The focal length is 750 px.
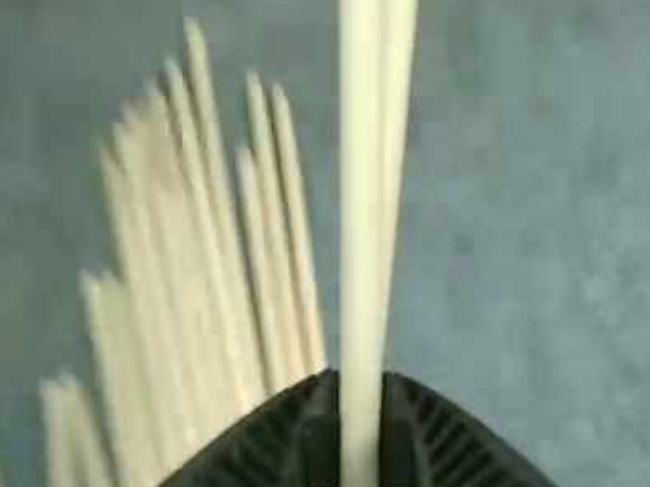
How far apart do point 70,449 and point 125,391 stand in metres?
0.024

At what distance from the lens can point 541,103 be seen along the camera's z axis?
264 mm

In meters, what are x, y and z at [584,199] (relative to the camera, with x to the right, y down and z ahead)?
(0.090, -0.015, 0.253)

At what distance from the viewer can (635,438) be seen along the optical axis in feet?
0.755

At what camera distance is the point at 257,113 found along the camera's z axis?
271 millimetres

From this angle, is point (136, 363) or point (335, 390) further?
point (136, 363)

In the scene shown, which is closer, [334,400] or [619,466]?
[334,400]

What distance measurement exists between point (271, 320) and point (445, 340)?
0.190 ft

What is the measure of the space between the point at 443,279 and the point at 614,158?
0.075 m

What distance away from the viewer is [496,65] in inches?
10.57

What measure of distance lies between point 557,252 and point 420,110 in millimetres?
71

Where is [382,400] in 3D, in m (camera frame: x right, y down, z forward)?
(0.010, 0.026, 0.125)

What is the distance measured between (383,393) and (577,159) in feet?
0.534

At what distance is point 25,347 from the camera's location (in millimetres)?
257

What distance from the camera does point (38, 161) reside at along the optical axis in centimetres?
27.4

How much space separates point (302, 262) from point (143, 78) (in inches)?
3.50

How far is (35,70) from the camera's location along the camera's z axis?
0.926ft

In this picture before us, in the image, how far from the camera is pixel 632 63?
0.867 ft

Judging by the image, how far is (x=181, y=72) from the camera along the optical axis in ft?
0.910

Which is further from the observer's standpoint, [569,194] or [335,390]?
[569,194]

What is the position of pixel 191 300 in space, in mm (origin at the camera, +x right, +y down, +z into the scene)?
(-44, 19, 253)
